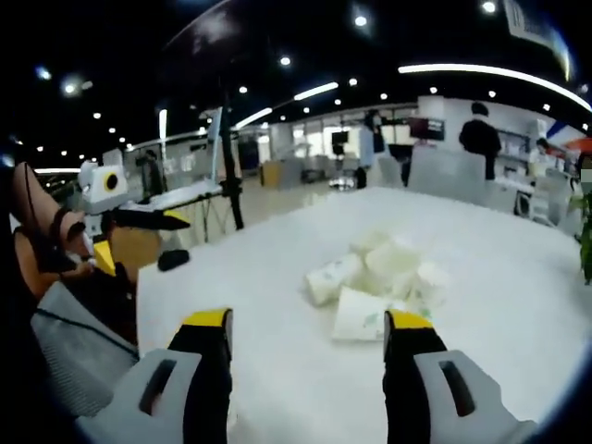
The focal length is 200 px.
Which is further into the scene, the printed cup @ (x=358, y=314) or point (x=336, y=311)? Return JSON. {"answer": "point (x=336, y=311)"}
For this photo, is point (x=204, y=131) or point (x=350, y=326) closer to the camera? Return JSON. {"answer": "point (x=350, y=326)"}
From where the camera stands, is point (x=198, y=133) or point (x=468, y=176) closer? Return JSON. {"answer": "point (x=468, y=176)"}
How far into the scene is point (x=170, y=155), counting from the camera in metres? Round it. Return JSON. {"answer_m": 4.4}
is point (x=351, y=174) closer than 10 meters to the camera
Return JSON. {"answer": true}
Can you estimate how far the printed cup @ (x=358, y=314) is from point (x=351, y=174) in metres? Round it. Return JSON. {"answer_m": 5.0}
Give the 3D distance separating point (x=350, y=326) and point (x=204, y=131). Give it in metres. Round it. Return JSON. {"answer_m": 6.3}
